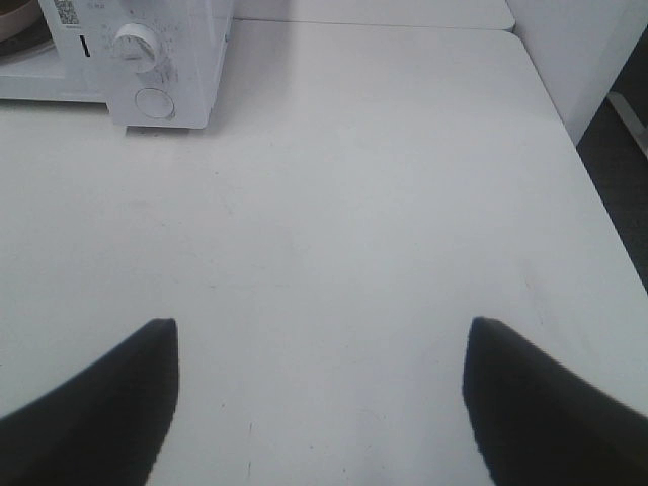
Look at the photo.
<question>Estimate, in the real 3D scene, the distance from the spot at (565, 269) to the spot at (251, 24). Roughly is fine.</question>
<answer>About 19 in, straight-line.</answer>
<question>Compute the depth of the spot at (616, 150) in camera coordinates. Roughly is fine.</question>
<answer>Its depth is about 66 in.</answer>
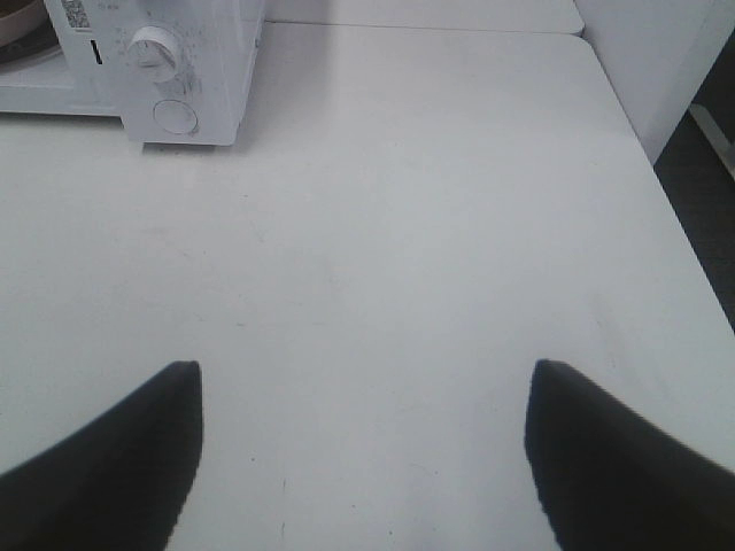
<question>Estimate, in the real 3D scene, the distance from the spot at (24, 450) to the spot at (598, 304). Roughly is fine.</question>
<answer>About 16 in, straight-line.</answer>
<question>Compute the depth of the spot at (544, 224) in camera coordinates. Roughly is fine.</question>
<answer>Its depth is about 19 in.</answer>
